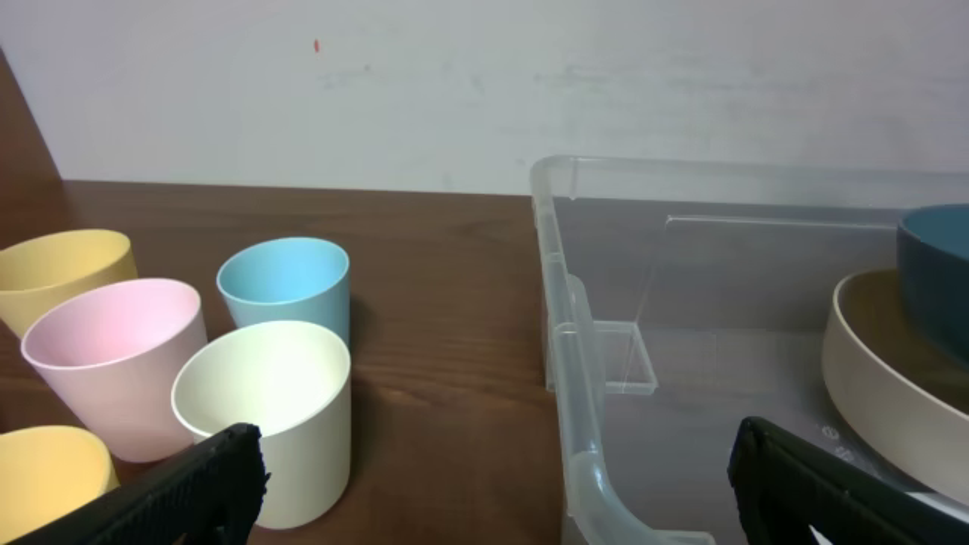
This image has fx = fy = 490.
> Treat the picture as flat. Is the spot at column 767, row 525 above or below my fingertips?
Below
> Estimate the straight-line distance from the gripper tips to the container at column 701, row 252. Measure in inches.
11.9 in
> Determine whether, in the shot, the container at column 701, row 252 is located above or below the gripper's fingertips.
Above
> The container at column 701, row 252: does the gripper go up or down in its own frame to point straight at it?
Down
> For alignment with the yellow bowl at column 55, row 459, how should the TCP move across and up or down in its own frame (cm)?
Left 17.7 cm, down 8.4 cm
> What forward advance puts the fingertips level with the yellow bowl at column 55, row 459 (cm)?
7.5 cm
